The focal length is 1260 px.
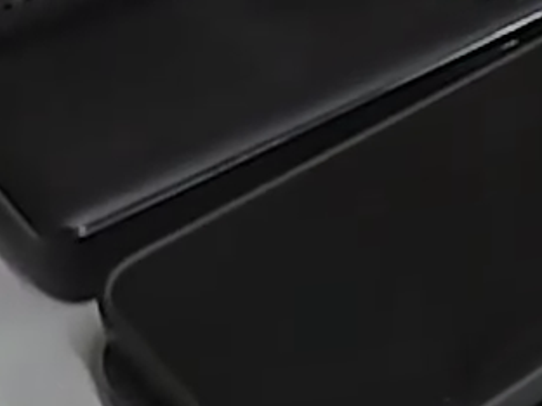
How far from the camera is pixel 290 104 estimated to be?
11.98 inches

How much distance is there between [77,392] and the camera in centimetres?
27.0

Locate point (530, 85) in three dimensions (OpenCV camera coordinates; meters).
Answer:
(0.063, -0.029, 0.308)

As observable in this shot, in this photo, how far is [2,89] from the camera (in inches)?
12.25

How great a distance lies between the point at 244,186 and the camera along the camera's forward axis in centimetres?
28.6

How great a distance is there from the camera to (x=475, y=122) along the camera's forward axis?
0.983 ft

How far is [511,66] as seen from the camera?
0.313 metres

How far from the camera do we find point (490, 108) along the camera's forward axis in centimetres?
30.3

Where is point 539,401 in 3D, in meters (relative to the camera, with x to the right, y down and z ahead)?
(0.054, 0.040, 0.248)

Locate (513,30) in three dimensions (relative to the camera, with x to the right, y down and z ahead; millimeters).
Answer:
(62, -44, 325)

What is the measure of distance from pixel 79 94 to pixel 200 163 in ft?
0.129

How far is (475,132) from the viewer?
0.977 feet

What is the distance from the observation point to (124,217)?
28.1 centimetres
